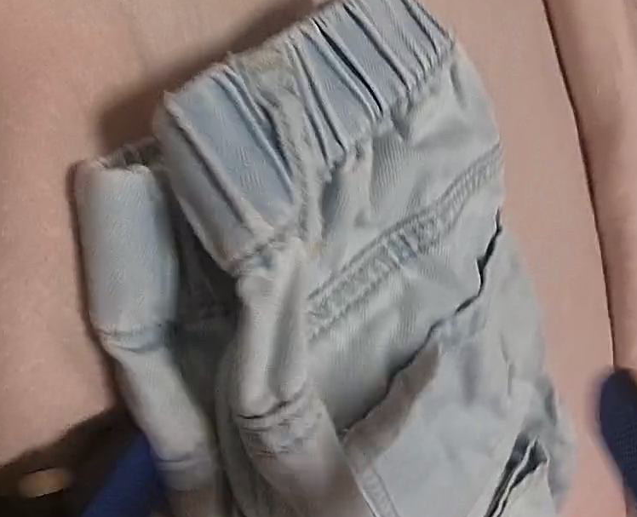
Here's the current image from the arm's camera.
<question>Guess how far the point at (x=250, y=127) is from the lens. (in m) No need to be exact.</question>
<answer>0.10m</answer>
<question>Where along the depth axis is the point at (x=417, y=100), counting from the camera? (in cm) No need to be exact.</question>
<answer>13cm</answer>
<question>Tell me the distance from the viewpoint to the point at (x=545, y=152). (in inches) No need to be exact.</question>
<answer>16in</answer>
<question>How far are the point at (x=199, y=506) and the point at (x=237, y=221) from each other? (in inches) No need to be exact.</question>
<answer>3in</answer>
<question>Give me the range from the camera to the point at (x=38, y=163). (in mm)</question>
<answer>94mm</answer>
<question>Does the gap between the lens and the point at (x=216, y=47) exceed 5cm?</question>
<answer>Yes</answer>
